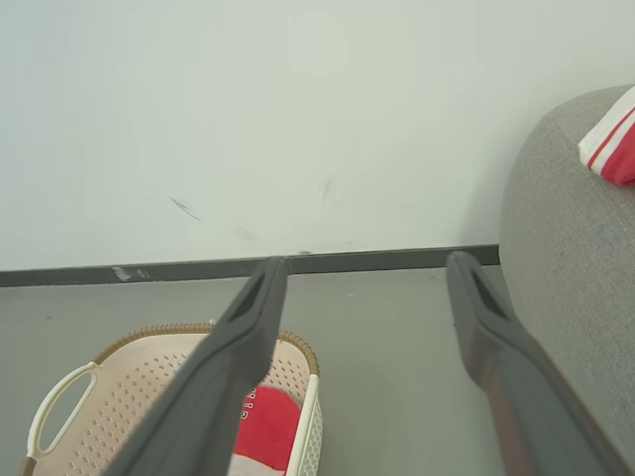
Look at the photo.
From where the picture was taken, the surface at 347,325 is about 654mm away.
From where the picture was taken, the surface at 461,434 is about 488mm away.
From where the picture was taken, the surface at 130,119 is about 603mm away.
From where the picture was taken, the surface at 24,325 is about 807mm away.
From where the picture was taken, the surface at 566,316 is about 312mm away.
